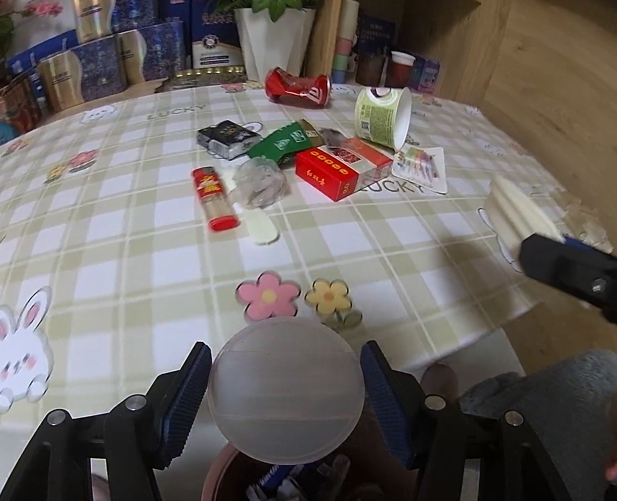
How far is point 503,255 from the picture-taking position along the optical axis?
256 mm

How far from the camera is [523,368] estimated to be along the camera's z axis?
2.276ft

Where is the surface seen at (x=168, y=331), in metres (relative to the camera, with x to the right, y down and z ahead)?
(-0.085, 0.049, 0.159)

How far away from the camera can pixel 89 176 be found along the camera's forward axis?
255 millimetres

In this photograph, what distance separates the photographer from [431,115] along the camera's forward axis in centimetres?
52.1

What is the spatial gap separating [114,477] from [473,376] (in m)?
0.86

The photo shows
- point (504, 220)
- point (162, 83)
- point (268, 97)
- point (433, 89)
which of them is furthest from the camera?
point (433, 89)

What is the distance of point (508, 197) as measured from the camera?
11.1 centimetres

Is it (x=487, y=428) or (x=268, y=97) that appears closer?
(x=487, y=428)

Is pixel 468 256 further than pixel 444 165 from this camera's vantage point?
No

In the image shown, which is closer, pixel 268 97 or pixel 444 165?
pixel 444 165

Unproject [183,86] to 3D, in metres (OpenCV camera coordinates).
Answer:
(-0.270, -0.375, 0.539)

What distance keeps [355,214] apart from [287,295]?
106 mm

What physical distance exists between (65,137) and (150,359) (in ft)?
1.43

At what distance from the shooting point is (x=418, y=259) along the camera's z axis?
0.756 ft

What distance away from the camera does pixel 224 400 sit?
0.330ft

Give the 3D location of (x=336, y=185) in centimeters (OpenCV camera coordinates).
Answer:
(2.5, -5.7, 25.2)

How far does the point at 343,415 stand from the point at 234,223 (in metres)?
0.17

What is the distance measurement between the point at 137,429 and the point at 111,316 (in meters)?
0.13

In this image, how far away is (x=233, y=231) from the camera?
0.731 ft

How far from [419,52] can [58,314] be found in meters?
1.09

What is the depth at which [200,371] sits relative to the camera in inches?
3.78

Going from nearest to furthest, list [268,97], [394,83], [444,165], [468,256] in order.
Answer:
[468,256] → [444,165] → [268,97] → [394,83]
